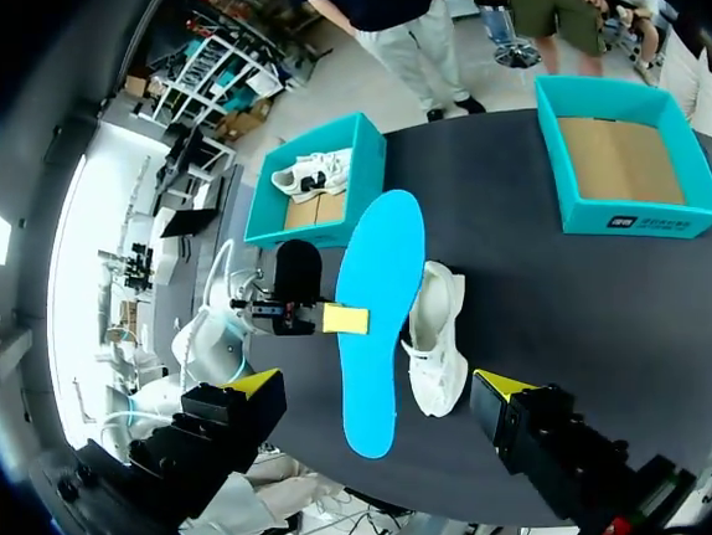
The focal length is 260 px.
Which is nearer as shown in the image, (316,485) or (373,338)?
(373,338)

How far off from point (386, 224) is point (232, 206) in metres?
1.222

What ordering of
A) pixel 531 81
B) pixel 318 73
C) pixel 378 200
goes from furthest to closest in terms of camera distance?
pixel 318 73 → pixel 531 81 → pixel 378 200

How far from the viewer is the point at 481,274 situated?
459mm

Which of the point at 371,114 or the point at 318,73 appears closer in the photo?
the point at 371,114

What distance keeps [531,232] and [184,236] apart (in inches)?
74.54

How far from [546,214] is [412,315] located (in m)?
0.332

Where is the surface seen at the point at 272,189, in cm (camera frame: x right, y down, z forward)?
(-26.7, -24.7, 77.2)

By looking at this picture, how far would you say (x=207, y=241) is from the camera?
122.6 centimetres

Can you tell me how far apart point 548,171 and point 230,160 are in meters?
3.781

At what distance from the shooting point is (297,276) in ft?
0.981

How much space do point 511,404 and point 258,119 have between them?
146.59 inches

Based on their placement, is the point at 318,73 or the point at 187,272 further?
the point at 318,73

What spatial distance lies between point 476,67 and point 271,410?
222.6 centimetres

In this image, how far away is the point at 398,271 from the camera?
0.213 m

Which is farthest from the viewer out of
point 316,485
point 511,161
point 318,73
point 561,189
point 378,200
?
point 318,73

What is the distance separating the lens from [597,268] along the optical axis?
325 millimetres

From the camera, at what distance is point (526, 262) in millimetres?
412

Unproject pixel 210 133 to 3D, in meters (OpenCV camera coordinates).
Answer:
(-2.482, -2.245, 3.458)

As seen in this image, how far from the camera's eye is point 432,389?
0.391 metres

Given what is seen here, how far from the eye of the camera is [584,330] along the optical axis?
1.055 ft

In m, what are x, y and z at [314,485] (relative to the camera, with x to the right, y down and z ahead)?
(-0.218, 0.982, 0.867)

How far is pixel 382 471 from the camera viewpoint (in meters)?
0.482
